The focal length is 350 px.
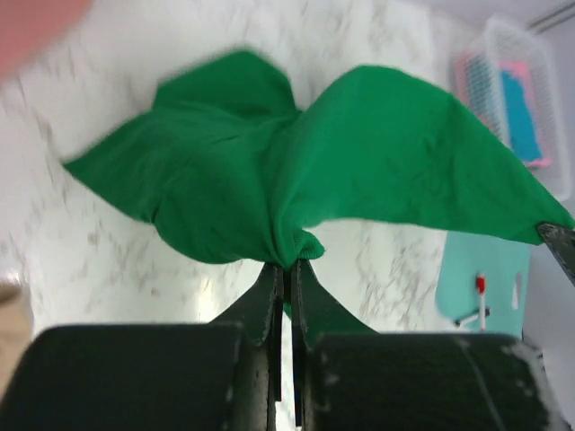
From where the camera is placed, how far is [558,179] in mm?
745

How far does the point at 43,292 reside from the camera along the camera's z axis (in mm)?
334

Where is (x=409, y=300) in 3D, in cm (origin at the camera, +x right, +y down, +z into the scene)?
(19.6, 14.1, 59.2)

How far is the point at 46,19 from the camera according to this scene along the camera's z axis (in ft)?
1.10

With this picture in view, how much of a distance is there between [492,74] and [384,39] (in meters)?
0.20

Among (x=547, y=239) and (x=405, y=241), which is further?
(x=405, y=241)

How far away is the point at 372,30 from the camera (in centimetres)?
61.4

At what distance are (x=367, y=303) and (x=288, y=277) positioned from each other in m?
0.46

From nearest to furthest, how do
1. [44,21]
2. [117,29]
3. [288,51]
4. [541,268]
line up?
[44,21], [117,29], [288,51], [541,268]

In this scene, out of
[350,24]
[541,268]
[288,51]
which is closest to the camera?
[288,51]

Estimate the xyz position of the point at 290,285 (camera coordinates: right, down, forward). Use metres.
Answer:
(-0.001, 0.021, 0.110)

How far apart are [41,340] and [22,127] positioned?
39.8cm

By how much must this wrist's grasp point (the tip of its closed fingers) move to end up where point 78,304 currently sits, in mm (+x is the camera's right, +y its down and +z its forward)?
(-212, 69, 198)

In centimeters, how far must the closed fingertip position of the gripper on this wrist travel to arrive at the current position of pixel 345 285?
39.3

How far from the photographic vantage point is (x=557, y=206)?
0.41 meters

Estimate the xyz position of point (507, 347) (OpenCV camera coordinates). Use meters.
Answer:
(0.020, 0.012, 0.033)

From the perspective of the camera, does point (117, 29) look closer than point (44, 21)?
No

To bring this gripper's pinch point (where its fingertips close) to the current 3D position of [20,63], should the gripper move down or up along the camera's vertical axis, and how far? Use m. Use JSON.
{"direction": "up", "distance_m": 0.169}

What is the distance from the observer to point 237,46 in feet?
1.54

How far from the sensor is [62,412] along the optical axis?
2.9 centimetres

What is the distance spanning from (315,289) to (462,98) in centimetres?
72.0

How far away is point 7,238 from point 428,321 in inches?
23.65

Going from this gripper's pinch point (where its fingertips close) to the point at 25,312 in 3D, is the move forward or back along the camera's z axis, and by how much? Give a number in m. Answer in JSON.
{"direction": "forward", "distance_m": 0.161}

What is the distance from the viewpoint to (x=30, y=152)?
1.114 feet

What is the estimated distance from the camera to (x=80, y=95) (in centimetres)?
36.7

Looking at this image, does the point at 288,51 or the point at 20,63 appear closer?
the point at 20,63

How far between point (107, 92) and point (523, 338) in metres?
0.96
